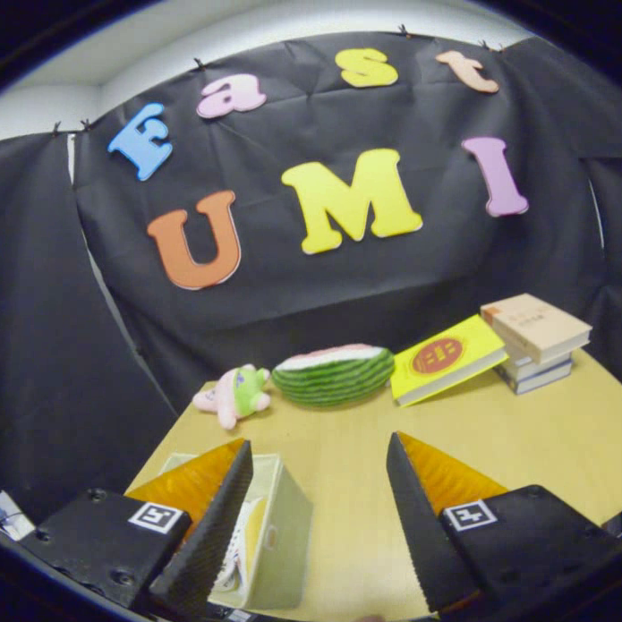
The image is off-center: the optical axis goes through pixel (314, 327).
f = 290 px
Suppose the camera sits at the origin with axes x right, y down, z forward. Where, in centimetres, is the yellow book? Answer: [29.8, 8.5, 59.8]
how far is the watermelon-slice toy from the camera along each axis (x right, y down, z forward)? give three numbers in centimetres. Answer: [4.1, 11.9, 61.4]
